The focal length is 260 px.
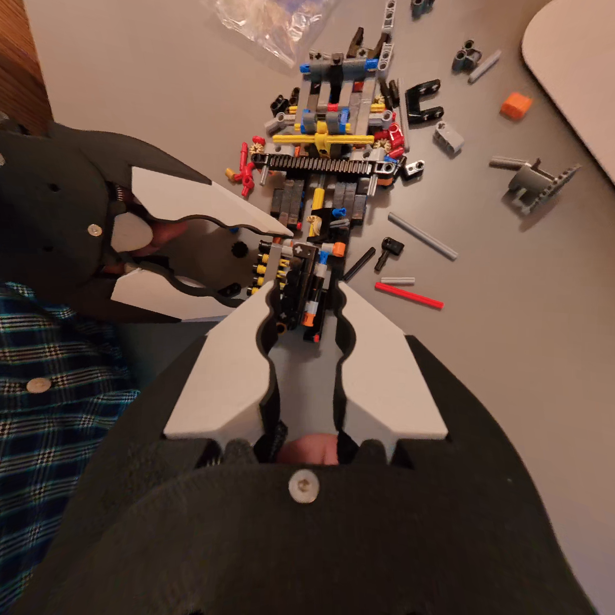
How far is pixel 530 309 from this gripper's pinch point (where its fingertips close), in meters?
0.15

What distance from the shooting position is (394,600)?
0.122 feet

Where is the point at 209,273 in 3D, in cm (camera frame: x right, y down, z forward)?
(-8.6, -3.0, 22.5)

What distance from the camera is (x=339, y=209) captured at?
0.18 meters

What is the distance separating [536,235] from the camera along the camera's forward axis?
0.555 feet

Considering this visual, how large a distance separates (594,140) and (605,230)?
0.06 meters

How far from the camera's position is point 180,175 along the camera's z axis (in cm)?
14.7

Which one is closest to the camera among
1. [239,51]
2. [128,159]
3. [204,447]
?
[204,447]

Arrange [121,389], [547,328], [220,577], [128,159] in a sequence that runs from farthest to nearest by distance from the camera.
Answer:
1. [121,389]
2. [547,328]
3. [128,159]
4. [220,577]

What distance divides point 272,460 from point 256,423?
15.3cm

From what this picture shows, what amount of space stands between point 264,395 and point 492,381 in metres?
0.17

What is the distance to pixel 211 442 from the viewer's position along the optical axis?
0.200 ft

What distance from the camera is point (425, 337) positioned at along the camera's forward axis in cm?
18.2

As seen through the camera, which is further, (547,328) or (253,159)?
(253,159)

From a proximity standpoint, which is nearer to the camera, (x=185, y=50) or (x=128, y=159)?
(x=128, y=159)

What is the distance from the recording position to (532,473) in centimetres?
16.2

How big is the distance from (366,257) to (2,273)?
0.21m

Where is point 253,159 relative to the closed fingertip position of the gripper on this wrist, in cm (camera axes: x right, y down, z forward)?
(-4.3, -10.1, 5.0)

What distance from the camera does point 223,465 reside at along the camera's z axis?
0.05 metres

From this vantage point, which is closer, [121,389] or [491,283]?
[491,283]

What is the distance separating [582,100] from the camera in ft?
0.54

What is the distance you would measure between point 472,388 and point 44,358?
277 millimetres

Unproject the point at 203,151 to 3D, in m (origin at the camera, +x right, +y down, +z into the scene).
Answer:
(-0.094, -0.141, 0.233)

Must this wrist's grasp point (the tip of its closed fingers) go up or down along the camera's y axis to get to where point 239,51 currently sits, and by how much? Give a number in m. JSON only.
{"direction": "up", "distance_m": 0.213}

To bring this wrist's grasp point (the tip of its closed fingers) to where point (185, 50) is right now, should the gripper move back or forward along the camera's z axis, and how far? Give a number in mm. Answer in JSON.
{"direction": "forward", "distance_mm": 91}

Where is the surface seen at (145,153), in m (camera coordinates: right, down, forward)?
(-0.087, -0.083, 0.139)

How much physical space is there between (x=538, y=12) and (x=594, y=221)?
5.74 inches
